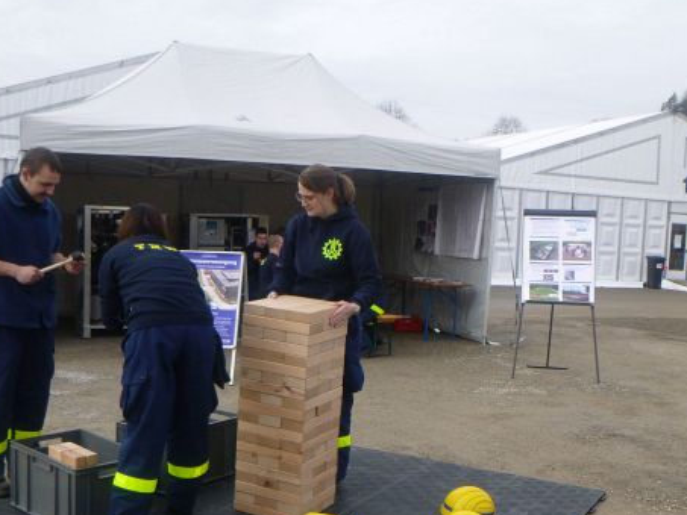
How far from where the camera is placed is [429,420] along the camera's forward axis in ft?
24.1

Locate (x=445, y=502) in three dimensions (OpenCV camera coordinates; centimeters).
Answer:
(55, 133, 473)

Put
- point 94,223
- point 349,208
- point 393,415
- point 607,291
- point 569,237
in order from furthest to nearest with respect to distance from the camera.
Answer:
point 607,291 > point 94,223 > point 569,237 > point 393,415 > point 349,208

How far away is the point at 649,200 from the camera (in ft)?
86.6

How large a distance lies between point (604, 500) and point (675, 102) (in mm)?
78031

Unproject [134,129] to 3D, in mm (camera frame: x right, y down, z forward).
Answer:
(-2274, -1384, 9650)

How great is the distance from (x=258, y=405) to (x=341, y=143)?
6.29m

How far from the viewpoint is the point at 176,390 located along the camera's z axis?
422 cm

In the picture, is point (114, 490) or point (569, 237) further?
point (569, 237)

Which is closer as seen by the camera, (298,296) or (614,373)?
(298,296)

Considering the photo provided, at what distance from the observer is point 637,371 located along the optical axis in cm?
1048

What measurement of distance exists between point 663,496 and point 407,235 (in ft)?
30.2

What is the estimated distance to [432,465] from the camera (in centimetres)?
576

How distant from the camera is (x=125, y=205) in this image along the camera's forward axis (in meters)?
13.5

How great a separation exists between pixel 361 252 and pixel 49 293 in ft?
5.76

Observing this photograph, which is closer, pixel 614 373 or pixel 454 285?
pixel 614 373

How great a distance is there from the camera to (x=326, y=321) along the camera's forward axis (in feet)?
14.8

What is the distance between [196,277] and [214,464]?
1.44 m

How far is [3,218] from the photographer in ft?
15.4

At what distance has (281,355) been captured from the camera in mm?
4486

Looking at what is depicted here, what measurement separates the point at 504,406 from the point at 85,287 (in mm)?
5784

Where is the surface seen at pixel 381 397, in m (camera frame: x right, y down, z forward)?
(0.35, 1.32, 8.24)

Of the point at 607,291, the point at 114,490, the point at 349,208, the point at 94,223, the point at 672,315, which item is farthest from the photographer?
the point at 607,291
